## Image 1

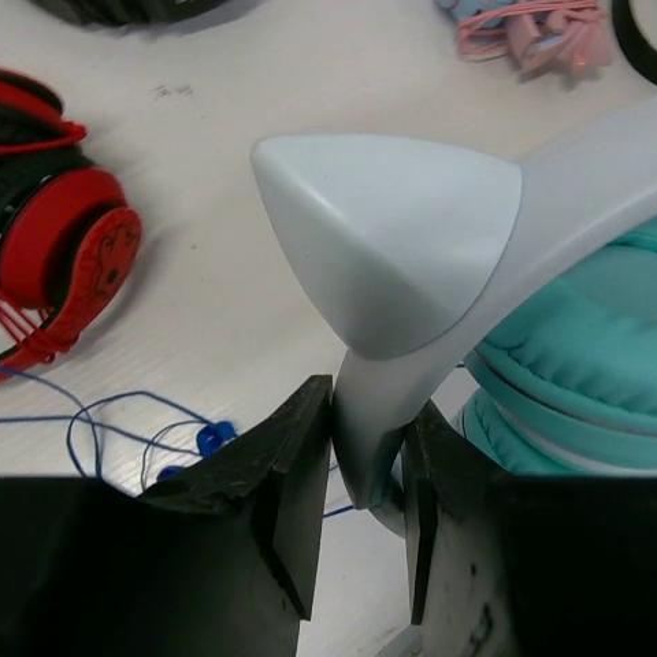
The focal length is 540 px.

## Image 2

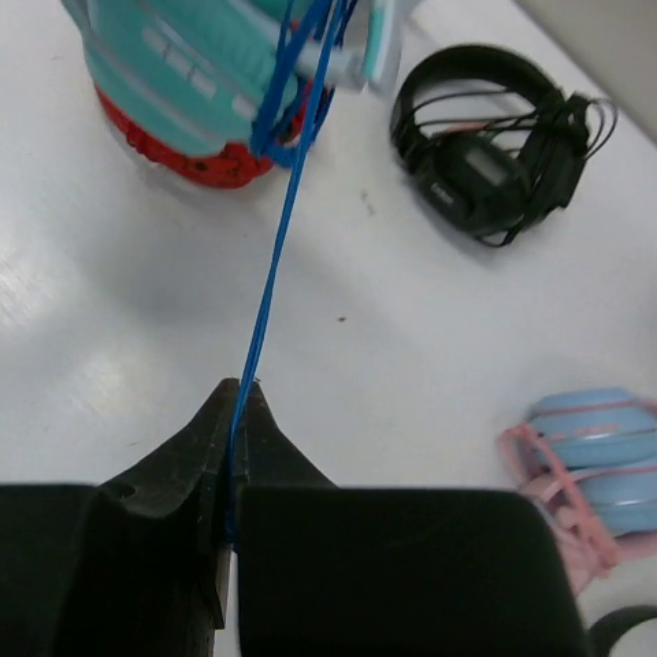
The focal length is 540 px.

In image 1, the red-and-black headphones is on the left.
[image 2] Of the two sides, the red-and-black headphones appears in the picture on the right.
